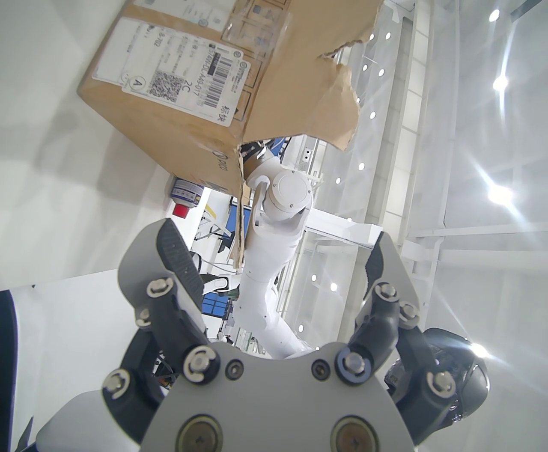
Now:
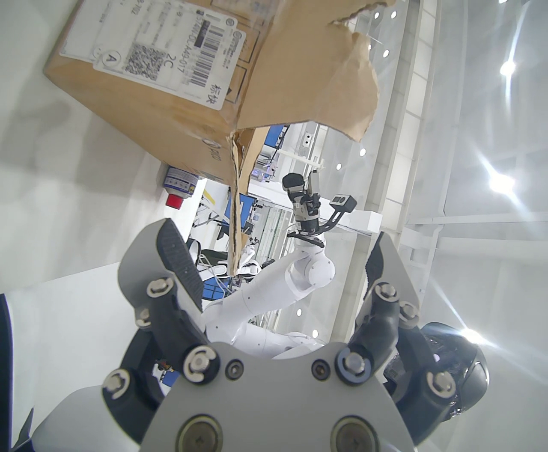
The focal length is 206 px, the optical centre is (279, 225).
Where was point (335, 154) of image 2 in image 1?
[334, 168]
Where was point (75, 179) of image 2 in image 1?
[96, 186]
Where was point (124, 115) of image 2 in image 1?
[144, 131]
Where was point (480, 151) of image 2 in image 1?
[478, 163]
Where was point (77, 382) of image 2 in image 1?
[81, 385]
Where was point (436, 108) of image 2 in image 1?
[432, 123]
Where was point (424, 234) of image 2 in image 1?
[426, 246]
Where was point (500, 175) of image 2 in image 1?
[498, 186]
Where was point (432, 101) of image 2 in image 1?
[428, 116]
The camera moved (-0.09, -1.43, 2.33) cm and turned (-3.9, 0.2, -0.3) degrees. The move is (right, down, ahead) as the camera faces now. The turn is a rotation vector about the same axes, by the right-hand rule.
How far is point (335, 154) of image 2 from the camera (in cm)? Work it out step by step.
Same point in image 1: (334, 168)
Lens distortion: small
Without the rotation = (334, 168) rotated by (3.9, -0.2, 0.3) degrees = (335, 153)
Disparity in y = 153 − 154 = -1 px, too small to triangulate
Estimated depth ≈ 652.8 cm
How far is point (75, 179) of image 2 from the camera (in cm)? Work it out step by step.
Same point in image 1: (96, 186)
Lens distortion: too large to triangulate
Estimated depth ≈ 21.1 cm
